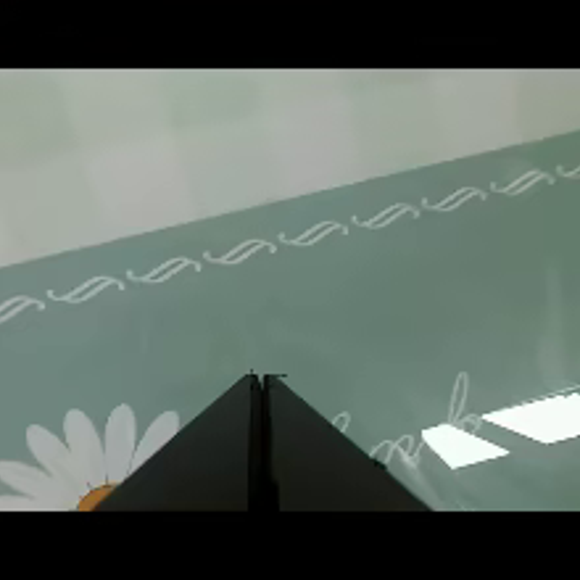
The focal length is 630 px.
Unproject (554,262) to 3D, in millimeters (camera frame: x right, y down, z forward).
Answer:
(135, -14, 327)

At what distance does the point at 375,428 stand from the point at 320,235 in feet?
0.34

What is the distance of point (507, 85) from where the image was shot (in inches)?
12.05

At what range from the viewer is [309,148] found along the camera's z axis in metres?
0.29

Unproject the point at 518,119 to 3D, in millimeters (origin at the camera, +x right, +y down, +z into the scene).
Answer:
(110, -82, 310)

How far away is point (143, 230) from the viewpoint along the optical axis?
27.9 cm

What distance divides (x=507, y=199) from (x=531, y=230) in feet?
0.07

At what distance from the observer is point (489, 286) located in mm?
322

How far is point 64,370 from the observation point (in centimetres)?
28.2

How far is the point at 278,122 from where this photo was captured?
284mm

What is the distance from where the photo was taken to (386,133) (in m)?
0.30

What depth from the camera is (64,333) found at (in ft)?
0.92

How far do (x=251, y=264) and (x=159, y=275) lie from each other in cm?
4.2

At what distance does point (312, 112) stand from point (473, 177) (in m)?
0.09

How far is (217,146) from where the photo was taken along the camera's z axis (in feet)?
0.92

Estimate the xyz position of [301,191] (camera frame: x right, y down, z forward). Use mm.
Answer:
(5, -45, 292)

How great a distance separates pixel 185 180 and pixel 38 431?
0.13 metres

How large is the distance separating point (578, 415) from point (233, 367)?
7.57 inches
